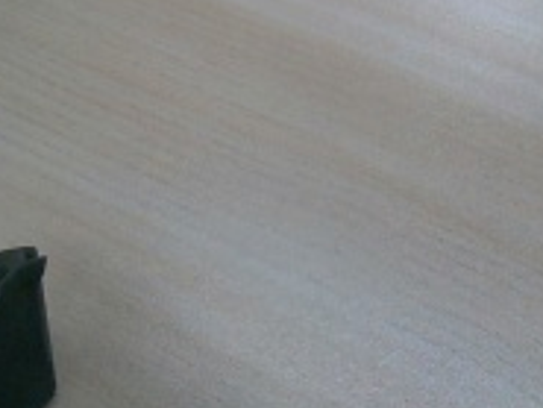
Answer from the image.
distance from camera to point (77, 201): 11.4 cm
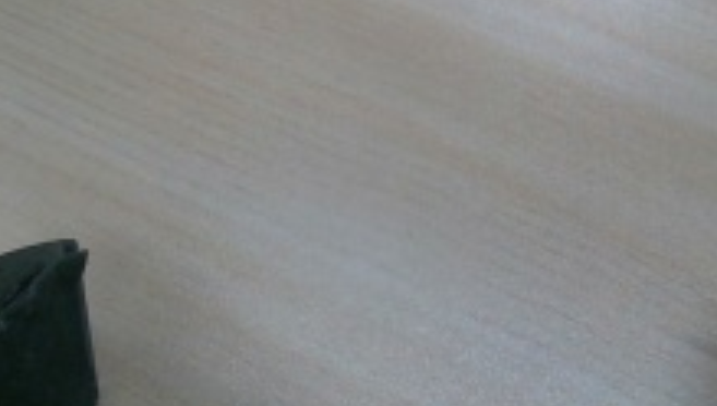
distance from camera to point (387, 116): 11.9 cm
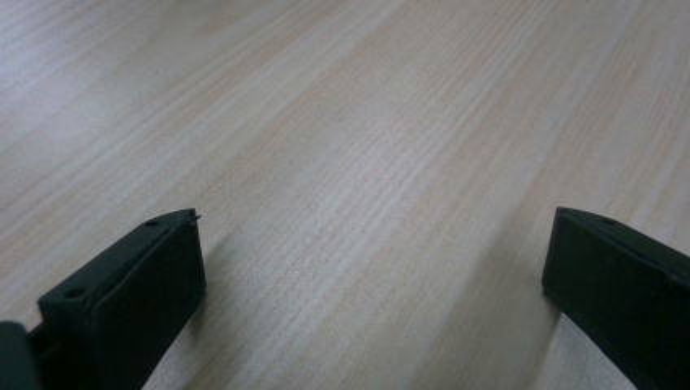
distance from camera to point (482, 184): 11.2 cm
